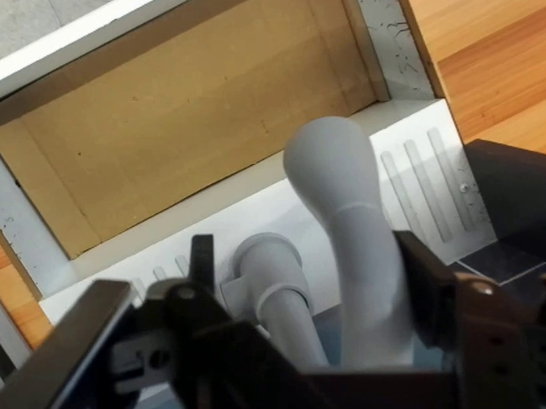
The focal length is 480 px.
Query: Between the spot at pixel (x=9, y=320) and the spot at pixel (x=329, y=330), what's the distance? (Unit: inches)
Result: 8.9
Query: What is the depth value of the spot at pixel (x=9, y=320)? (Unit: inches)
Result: 12.7
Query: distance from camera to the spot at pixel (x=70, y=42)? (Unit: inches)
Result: 12.4
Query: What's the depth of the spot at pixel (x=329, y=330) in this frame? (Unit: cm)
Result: 34.6
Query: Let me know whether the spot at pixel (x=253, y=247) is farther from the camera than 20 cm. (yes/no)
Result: Yes
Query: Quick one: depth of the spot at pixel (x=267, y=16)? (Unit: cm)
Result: 41.0
